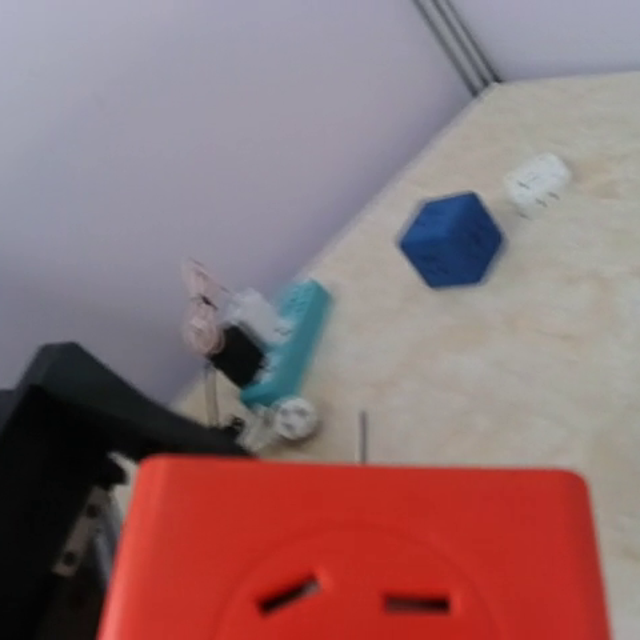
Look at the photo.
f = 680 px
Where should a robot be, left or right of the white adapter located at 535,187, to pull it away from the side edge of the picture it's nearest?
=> left
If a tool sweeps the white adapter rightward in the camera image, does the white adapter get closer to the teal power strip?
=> no
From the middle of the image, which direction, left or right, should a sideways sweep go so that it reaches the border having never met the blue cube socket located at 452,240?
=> left
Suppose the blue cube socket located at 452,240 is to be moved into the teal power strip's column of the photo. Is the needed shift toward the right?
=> no
